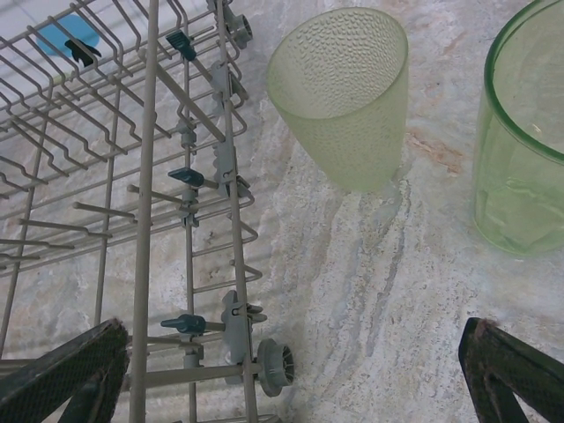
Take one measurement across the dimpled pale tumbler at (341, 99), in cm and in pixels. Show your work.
Physical size ≈ 7.5 cm
Edges: (270, 99), (407, 99)
Apparent size = 407 - 270 = 137 px
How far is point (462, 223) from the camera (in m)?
0.242
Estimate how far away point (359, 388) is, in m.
0.226
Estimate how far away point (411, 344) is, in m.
0.226
